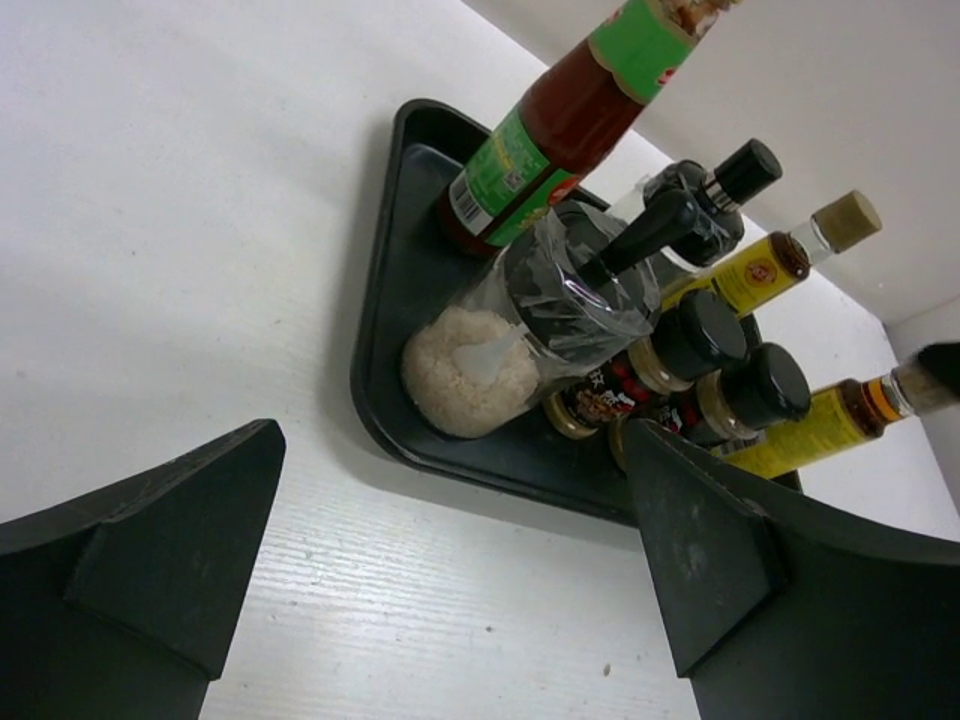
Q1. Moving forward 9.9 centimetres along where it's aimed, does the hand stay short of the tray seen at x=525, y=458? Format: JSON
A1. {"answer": false}

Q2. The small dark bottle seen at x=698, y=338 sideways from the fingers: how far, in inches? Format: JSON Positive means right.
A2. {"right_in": 4.2}

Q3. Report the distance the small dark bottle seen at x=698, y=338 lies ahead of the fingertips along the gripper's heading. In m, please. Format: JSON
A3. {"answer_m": 0.091}

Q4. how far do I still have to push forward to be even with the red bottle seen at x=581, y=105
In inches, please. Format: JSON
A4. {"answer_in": 7.2}

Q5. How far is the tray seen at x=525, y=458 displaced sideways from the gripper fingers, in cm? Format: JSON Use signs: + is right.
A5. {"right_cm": 3.5}

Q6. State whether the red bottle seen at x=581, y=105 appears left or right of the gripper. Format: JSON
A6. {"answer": "right"}

